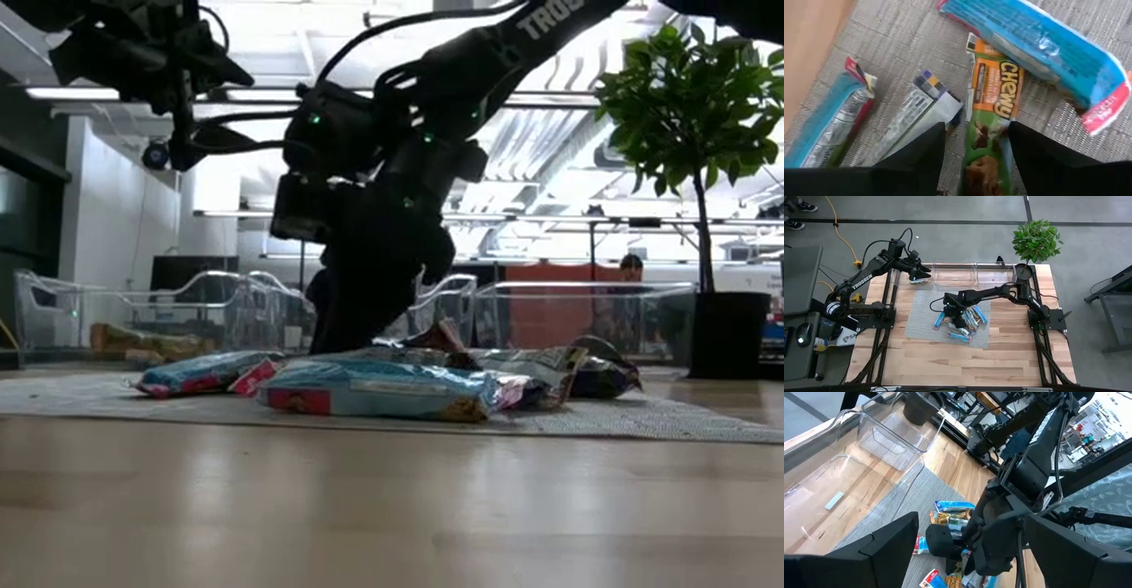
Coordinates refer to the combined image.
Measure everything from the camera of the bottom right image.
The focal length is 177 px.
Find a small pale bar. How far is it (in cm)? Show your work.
Position in the image: (834, 501)
Endpoints: (826, 508), (841, 492)
Apparent size = √((841 - 826)² + (508 - 492)²) = 22 px
Physical size ≈ 4.0 cm
Distance from the camera = focal length · physical size / apparent size = 177 · 4.0 / 22 = 32.2 cm
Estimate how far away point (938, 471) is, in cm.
55.8
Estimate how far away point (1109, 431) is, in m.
4.34
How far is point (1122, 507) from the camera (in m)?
1.96
